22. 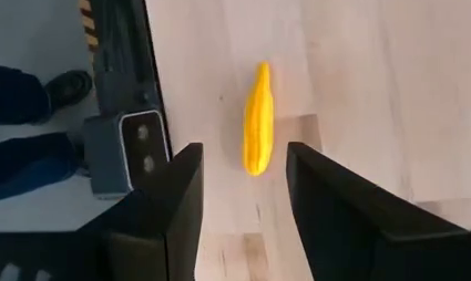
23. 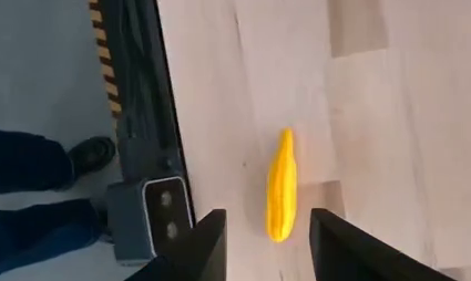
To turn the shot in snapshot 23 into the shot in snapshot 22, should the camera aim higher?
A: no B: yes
A: no

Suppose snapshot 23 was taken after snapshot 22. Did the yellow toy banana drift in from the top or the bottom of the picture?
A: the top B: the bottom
A: the top

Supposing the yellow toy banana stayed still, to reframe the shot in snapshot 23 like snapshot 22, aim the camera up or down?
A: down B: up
A: down

